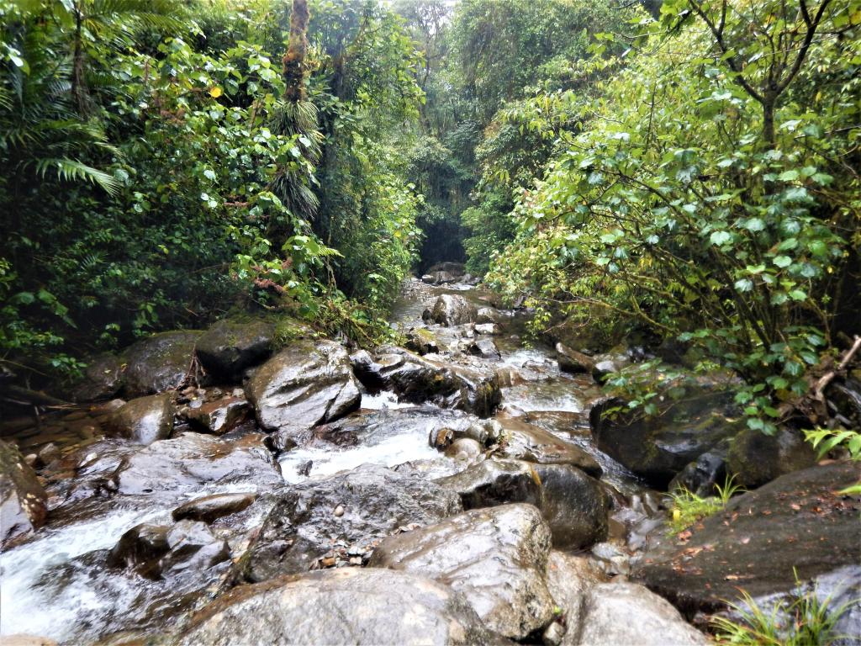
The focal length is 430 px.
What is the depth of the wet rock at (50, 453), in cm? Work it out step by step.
Edge pixels: (37, 459), (59, 447)
Real size ≈ 25.9 cm
Apparent size = √((59 − 37)² + (459 − 447)²) = 25 px
Depth = focal length × real size ÷ apparent size = 430 × 25.9 ÷ 25 = 445.5 cm
